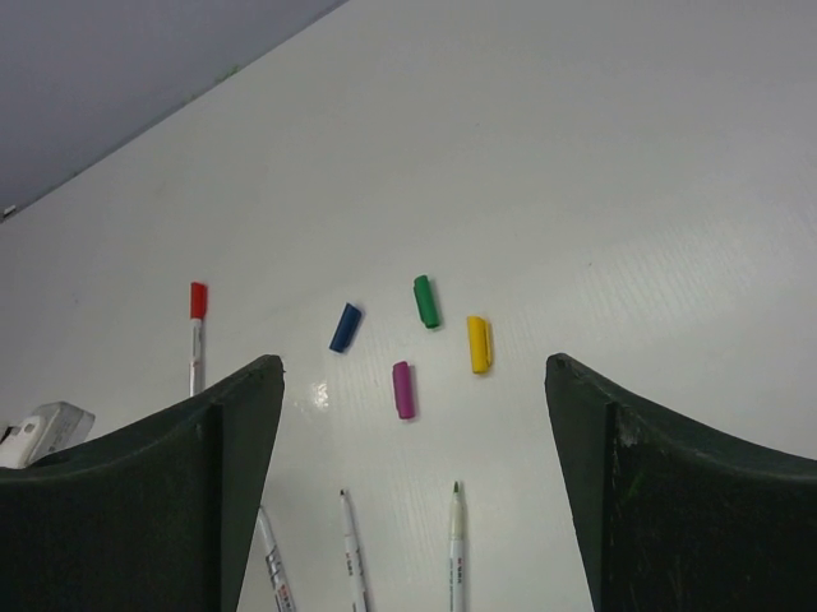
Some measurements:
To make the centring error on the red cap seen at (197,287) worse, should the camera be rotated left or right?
Right
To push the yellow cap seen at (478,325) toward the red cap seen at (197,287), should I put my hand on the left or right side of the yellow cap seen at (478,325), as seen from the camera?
Right
